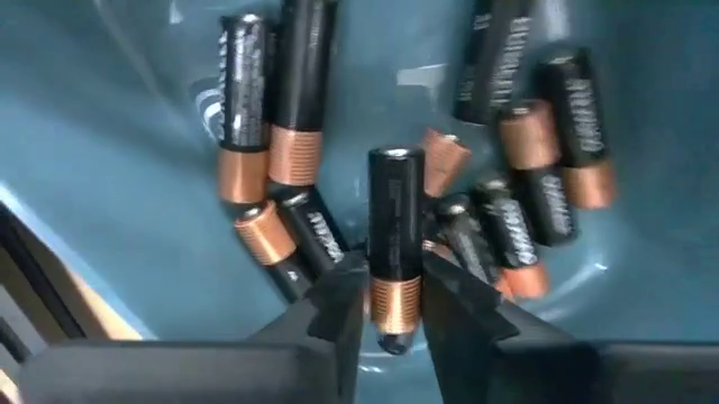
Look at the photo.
- Say the depth of the Duracell battery located at (565, 72).
- 0.098 m.
- Estimate the Duracell battery located at (565, 72)'s real width, not how big it looks in the image.
- 0.013 m.
- What does the Duracell battery located at (565, 72) measure lengthwise?
- 0.050 m.
